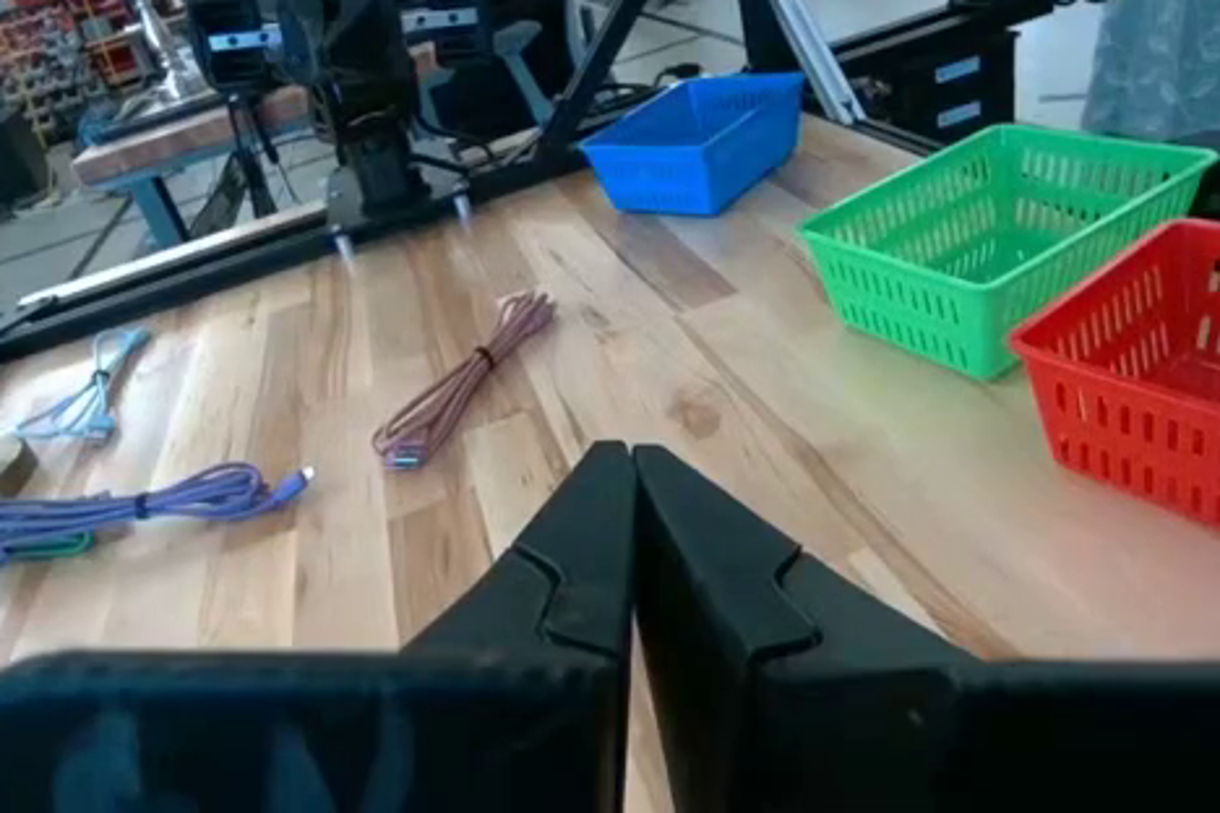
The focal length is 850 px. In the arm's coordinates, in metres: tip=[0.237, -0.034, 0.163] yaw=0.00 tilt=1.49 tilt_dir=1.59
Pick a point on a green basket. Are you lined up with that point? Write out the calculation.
Green basket: pixel (950, 251)
Going straight down, the gripper lands: below the image
Offset right in the image: about 0.177 m
Offset up in the image: about 0.354 m
Image right, in the arm's axes = (cos(yaw), sin(yaw)) = (cos(0.00), sin(0.00)) = (1.000, 0.000)
Image up, in the arm's axes = (-sin(yaw), cos(yaw)) = (0.000, 1.000)
Move = offset right * image right + offset up * image up = 0.177 * (1.000, 0.000) + 0.354 * (0.000, 1.000) = (0.177, 0.354) m
Target = tip + move = (0.237, -0.034) + (0.177, 0.354) = (0.414, 0.320) m
Distance to move = sqrt(0.177^2 + 0.354^2) = 0.396 m
Lined up (within 0.02 m)? 0.396 >= 0.02, so no
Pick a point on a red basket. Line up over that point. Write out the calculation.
Red basket: pixel (1205, 355)
Going straight down, the gripper lands: below the image
Offset right in the image: about 0.223 m
Offset up in the image: about 0.219 m
Image right, in the arm's axes = (cos(yaw), sin(yaw)) = (cos(0.00), sin(0.00)) = (1.000, 0.000)
Image up, in the arm's axes = (-sin(yaw), cos(yaw)) = (0.000, 1.000)
Move = offset right * image right + offset up * image up = 0.223 * (1.000, 0.000) + 0.219 * (0.000, 1.000) = (0.223, 0.219) m
Target = tip + move = (0.237, -0.034) + (0.223, 0.219) = (0.460, 0.185) m
Distance to move = sqrt(0.223^2 + 0.219^2) = 0.313 m
Already lined up (within 0.02 m)? 0.313 >= 0.02, so no
